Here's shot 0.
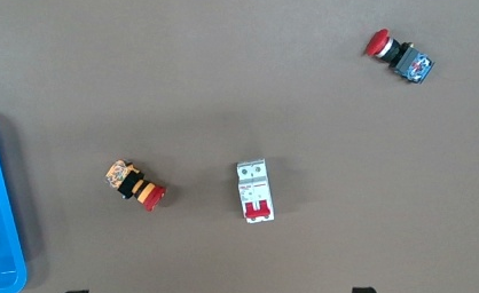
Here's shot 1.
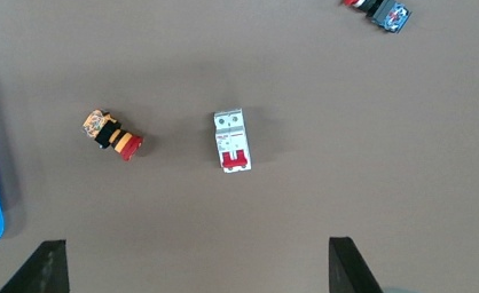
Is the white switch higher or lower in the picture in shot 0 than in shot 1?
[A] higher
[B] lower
B
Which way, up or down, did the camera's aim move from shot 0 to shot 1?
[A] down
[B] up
A
